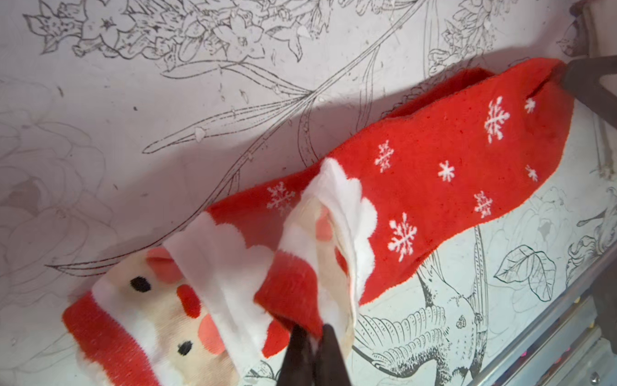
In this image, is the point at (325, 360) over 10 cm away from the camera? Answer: nope
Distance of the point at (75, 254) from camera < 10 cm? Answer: nope
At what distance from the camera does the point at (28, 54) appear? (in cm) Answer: 11.6 cm
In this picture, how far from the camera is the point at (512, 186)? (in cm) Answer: 19.3 cm
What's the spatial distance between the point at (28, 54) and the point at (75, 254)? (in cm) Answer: 7.6 cm
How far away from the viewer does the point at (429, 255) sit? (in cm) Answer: 19.5 cm
